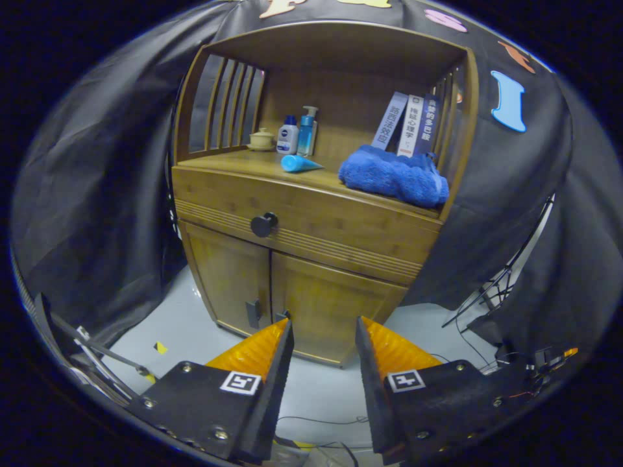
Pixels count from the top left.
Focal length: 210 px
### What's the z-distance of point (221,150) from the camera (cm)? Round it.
52

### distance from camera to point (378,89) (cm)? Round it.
47

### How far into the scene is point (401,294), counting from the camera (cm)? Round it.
37

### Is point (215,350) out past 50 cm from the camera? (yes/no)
yes

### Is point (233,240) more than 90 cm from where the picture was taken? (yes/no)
no

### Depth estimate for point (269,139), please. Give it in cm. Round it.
58

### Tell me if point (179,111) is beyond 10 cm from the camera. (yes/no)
yes

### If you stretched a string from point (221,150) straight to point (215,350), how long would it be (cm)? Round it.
78

